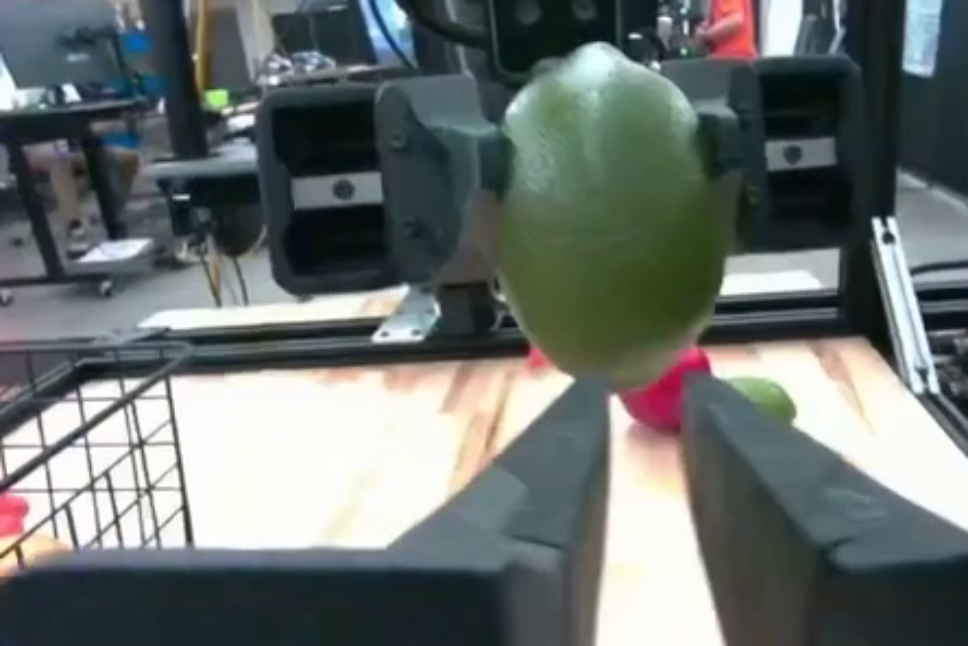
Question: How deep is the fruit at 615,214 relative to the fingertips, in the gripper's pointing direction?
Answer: Around 3.6 centimetres to go.

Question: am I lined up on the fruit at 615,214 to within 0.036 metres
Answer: Yep.

